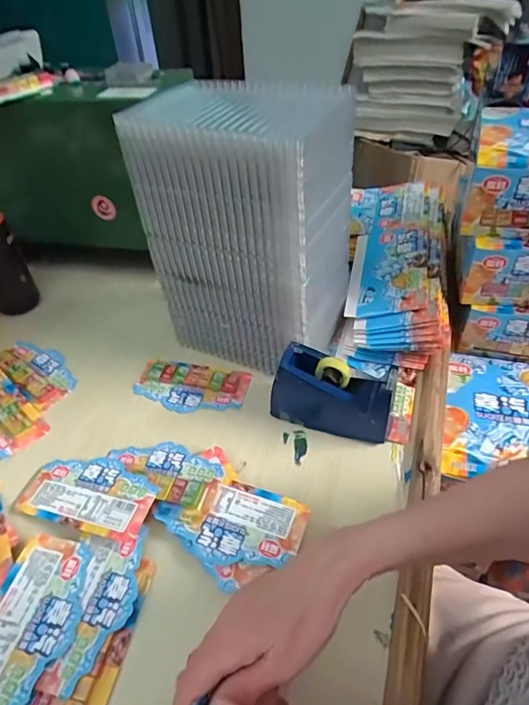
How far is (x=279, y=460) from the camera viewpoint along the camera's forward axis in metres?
0.525

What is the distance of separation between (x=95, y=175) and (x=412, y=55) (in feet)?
4.694

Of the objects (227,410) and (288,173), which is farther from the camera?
(227,410)

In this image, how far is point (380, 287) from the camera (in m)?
0.633

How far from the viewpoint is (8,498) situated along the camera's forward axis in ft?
1.648

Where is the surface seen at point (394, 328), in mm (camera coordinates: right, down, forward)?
(163, -30, 585)

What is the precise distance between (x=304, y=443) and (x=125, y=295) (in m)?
0.378

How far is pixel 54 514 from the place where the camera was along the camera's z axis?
1.563 feet

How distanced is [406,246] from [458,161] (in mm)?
334

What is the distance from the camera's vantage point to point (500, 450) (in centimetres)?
53.8

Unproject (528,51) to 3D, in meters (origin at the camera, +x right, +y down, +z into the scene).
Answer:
(0.844, -0.963, 1.501)

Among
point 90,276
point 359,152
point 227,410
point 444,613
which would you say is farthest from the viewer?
point 359,152

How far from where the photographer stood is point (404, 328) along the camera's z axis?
578mm

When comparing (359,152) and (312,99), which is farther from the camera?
(359,152)

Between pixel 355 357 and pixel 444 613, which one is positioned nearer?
pixel 444 613

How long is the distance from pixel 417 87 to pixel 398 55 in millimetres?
151

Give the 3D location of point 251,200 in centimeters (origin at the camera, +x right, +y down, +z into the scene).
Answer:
(-1.2, -14.4, 44.2)

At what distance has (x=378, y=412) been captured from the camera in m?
0.494

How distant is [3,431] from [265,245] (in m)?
0.382

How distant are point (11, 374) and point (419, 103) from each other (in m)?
1.707

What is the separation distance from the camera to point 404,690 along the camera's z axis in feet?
1.210

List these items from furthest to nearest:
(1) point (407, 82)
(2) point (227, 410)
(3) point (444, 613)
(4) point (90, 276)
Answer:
(1) point (407, 82) > (4) point (90, 276) > (2) point (227, 410) > (3) point (444, 613)

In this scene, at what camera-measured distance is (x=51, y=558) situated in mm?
441
